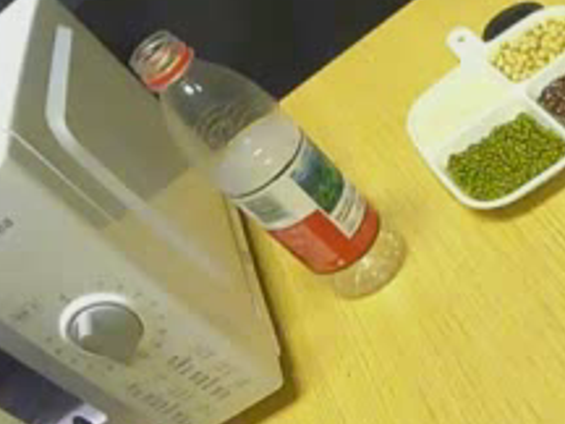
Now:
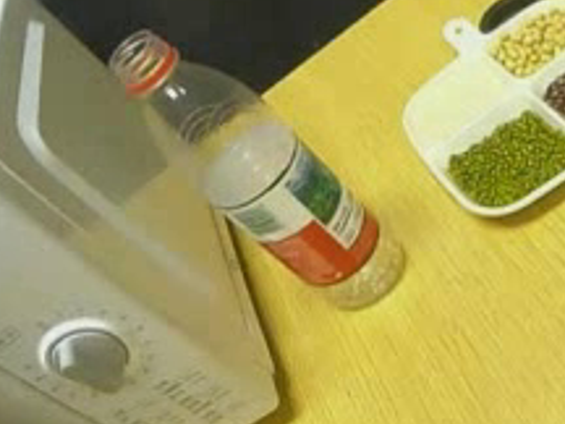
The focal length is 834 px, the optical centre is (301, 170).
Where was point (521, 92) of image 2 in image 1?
[517, 96]
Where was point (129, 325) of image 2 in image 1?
[144, 301]
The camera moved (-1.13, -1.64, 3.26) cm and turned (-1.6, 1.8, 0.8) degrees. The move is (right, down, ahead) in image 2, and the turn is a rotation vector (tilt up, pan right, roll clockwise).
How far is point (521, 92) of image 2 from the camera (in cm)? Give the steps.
Same point in image 1: (517, 96)
Lens distortion: too large to triangulate
Depth ≈ 48.2 cm
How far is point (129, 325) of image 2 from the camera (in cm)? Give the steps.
Same point in image 1: (144, 301)
Lens distortion: too large to triangulate
Depth ≈ 37.7 cm
